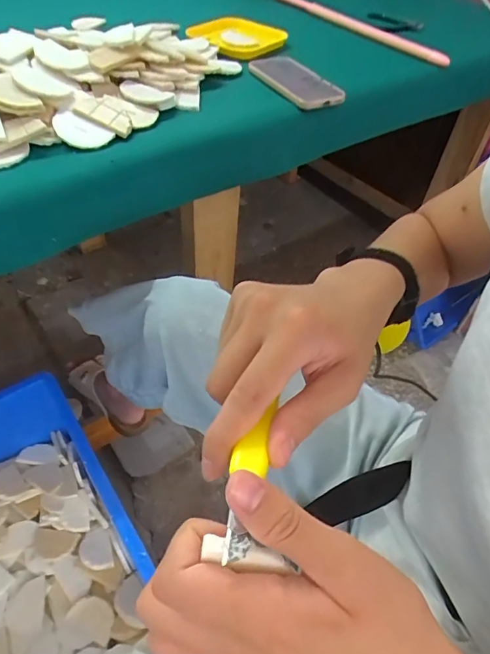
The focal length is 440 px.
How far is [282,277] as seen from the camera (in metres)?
1.384

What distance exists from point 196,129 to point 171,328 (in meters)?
0.256

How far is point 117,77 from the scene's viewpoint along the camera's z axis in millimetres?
559

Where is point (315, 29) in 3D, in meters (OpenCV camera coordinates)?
(0.137, -0.578, 0.849)

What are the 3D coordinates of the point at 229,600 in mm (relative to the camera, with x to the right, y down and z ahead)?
(-6, 98, 157)

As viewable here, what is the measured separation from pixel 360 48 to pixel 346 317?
751 millimetres

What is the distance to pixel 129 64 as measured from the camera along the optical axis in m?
0.559

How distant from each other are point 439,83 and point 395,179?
501mm

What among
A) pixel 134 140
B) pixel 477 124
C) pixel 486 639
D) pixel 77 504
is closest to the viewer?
pixel 486 639

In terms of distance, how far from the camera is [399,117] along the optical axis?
0.713m

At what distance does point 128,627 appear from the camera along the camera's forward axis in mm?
578

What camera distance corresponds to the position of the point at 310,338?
0.202 meters

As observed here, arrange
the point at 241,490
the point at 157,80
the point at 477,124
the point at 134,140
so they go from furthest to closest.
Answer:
the point at 477,124 > the point at 157,80 > the point at 134,140 > the point at 241,490

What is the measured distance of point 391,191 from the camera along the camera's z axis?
124.9cm

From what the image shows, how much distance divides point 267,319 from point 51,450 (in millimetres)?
649

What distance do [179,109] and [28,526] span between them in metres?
0.638

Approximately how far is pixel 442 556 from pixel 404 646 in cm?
14.8

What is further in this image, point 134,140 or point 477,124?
point 477,124

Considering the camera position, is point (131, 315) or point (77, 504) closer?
point (131, 315)

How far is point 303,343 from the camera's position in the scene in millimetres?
200

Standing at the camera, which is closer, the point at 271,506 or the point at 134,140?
the point at 271,506

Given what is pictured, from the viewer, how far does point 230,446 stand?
0.634 ft

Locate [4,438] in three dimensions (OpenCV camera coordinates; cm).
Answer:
(-37.2, 17.3, 67.7)
